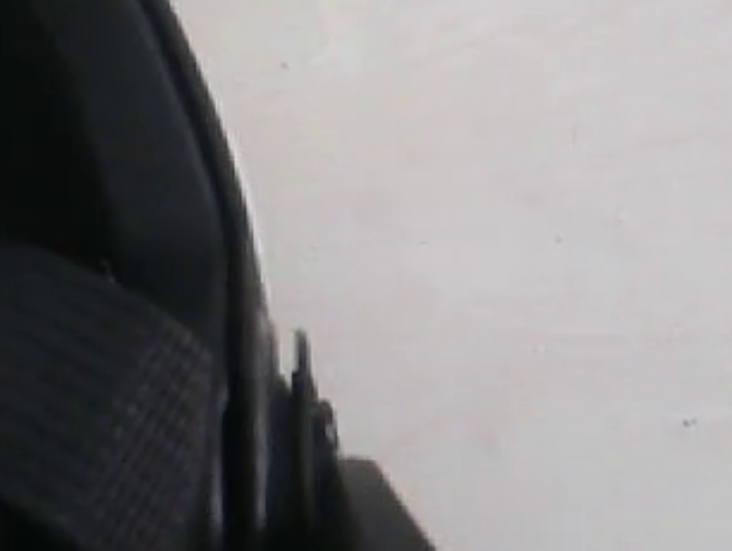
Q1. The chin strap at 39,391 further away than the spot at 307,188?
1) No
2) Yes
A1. 1

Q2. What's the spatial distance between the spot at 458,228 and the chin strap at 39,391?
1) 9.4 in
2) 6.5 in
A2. 2

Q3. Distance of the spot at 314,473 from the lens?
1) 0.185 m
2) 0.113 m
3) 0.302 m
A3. 2

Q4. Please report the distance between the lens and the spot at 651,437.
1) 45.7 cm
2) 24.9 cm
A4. 2

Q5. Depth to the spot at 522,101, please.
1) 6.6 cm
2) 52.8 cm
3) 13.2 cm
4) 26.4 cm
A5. 4

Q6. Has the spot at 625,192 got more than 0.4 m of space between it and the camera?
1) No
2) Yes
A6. 1

